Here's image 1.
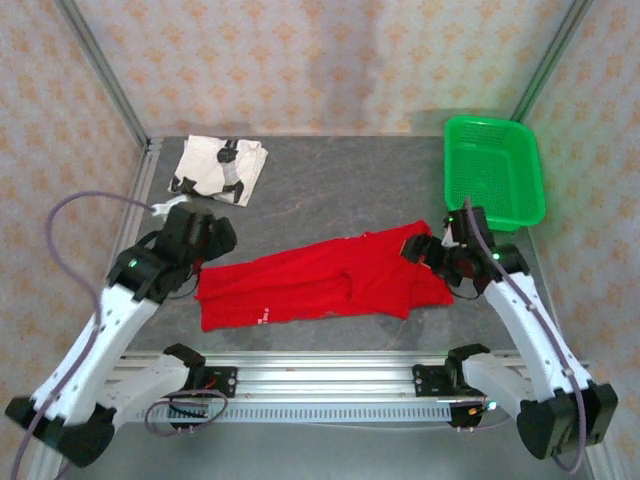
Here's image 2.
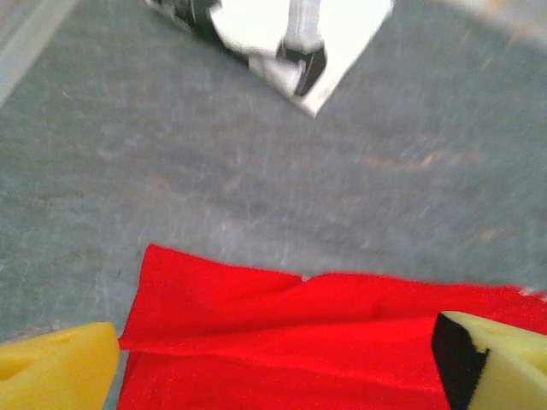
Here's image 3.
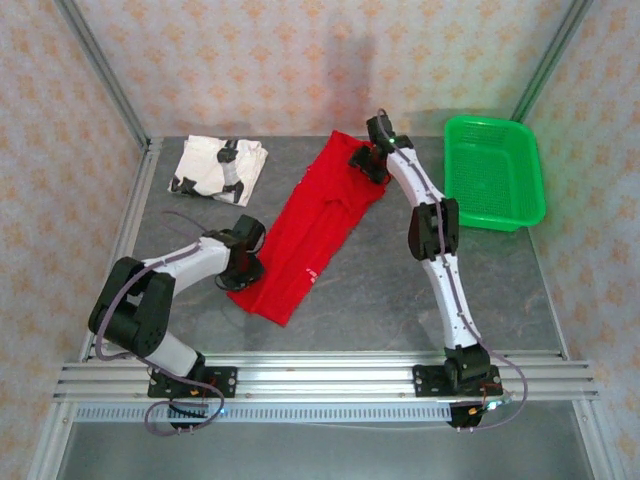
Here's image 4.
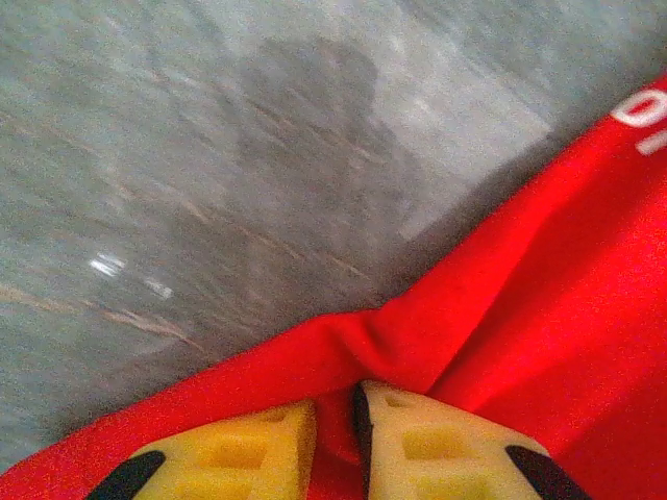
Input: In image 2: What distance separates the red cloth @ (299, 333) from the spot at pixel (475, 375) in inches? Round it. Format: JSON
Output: {"answer_in": 9}
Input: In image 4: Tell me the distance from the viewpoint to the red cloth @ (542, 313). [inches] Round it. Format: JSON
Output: {"answer_in": 3}
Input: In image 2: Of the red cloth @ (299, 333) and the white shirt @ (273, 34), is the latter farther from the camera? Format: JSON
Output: {"answer": true}
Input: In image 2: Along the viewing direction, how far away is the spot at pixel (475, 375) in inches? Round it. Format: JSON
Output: {"answer_in": 3}
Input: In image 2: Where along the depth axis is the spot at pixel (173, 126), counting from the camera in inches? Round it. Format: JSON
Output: {"answer_in": 14}
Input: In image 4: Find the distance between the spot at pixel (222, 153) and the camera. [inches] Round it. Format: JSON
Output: {"answer_in": 3}
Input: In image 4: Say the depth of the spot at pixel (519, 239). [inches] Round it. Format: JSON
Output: {"answer_in": 3}
